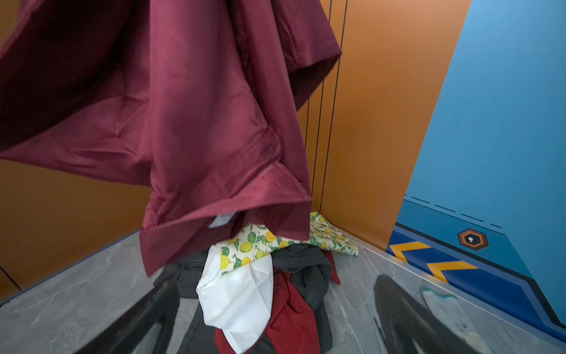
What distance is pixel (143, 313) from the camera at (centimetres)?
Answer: 7.1 cm
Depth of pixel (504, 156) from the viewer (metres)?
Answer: 0.341 m
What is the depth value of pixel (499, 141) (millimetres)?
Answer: 339 mm
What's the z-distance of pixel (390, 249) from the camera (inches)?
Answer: 21.0 in
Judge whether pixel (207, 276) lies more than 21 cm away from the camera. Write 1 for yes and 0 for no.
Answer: 1
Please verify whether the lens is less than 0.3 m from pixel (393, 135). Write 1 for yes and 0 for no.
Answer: 0
